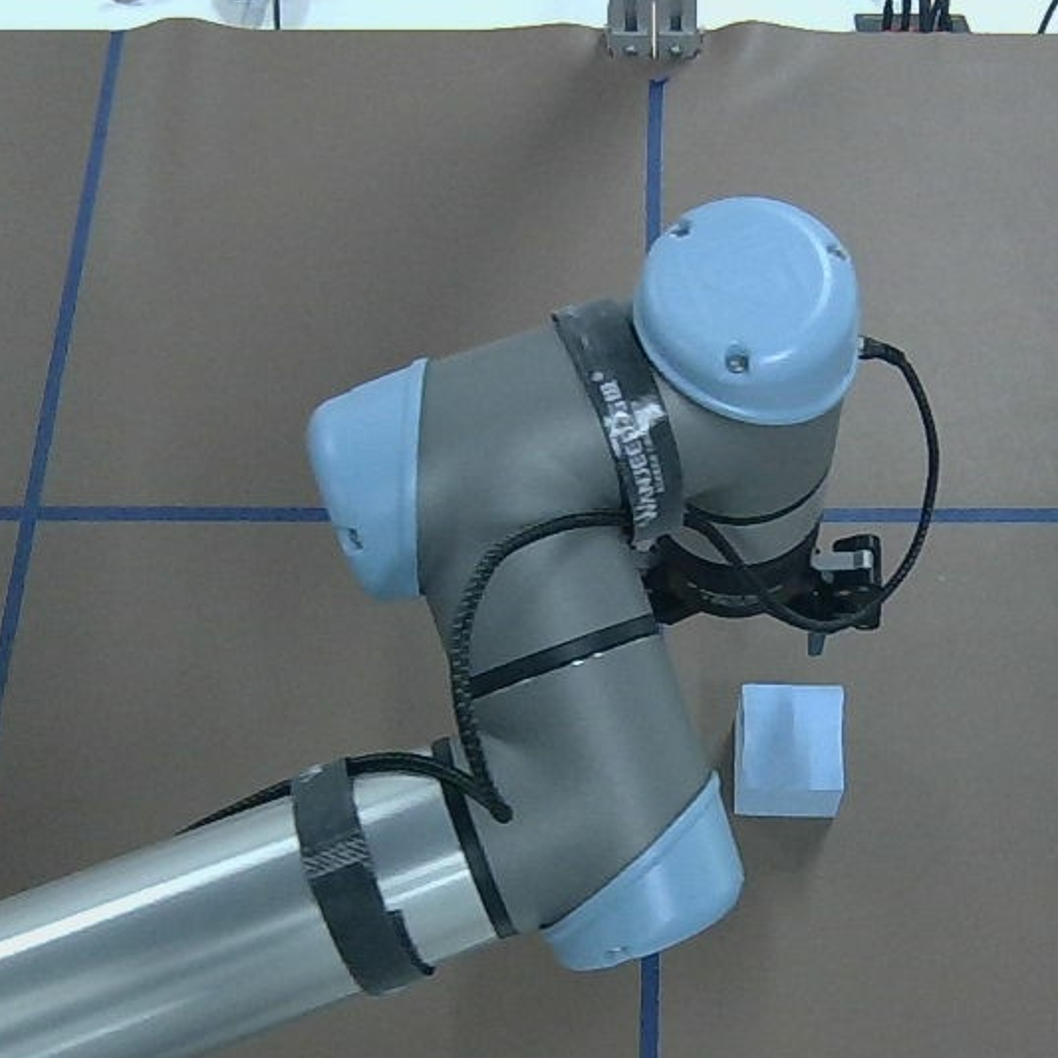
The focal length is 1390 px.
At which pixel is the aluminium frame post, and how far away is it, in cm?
(652, 14), 99.0 cm
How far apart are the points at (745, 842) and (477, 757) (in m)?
0.37
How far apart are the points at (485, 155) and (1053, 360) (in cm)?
42.9
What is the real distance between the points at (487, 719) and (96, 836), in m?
0.45
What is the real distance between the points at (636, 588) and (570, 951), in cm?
12.9
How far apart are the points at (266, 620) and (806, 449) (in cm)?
47.0
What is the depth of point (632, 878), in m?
0.47
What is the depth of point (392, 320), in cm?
94.5
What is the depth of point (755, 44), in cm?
102.8
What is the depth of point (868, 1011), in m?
0.79
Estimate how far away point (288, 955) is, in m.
0.46
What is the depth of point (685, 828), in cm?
47.6
